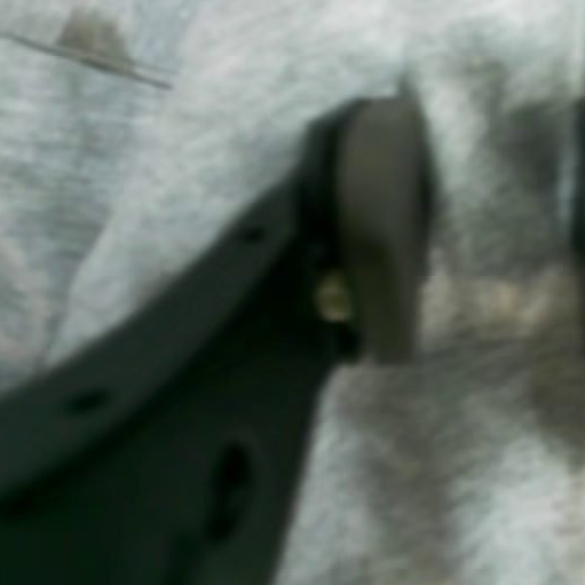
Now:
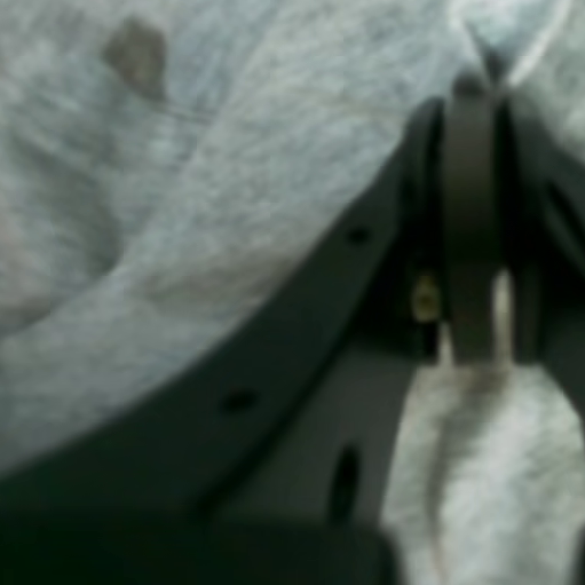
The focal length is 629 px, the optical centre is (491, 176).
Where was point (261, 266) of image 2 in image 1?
hidden
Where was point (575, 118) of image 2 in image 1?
out of view
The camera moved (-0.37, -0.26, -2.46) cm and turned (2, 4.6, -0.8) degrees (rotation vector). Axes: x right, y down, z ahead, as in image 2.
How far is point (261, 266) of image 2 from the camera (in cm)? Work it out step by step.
In image 1: hidden, so can't triangulate
Depth ≈ 12.4 cm
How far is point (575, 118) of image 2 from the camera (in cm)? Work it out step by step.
In image 1: out of view, so can't triangulate
Depth ≈ 14.1 cm
